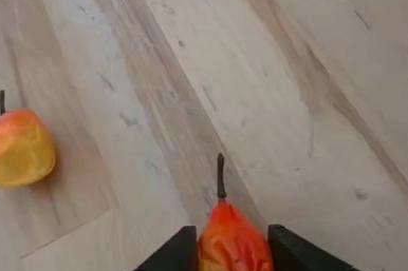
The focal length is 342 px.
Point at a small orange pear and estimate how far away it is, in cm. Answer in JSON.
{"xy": [229, 266], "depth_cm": 9.2}
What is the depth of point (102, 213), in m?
0.132
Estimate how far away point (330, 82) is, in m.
0.124
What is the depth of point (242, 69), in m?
0.134
